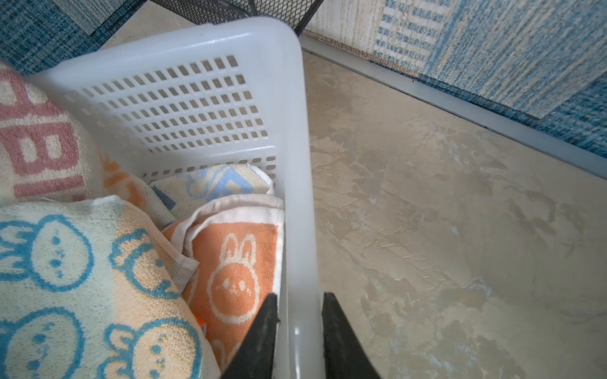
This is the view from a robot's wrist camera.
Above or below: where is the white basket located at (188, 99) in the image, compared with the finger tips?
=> above
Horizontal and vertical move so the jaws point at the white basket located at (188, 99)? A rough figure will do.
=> left: 93 millimetres, up: 68 millimetres
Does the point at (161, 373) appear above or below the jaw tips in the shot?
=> below
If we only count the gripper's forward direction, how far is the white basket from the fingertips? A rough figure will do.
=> 135 millimetres
